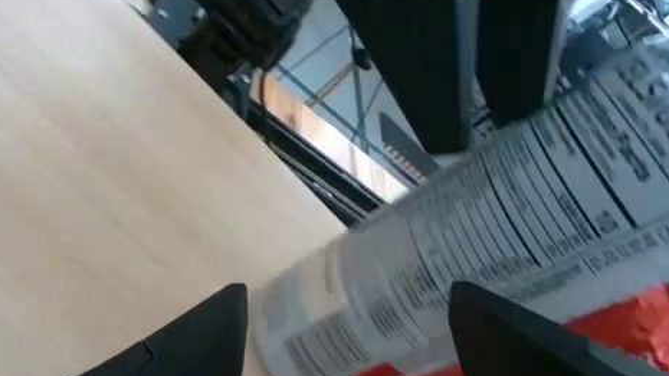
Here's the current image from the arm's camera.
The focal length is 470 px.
[request] What is the two-direction offset between the gripper axis and the white can? Use a full sentence.
[reply] Aligning the claw with the white can in the gripper's frame takes 0.057 m to the right and 0.024 m up.
[request] Give the depth of the white can relative to the camera. Use a full sentence.
[reply] From the lens, the white can is about 0.104 m away.
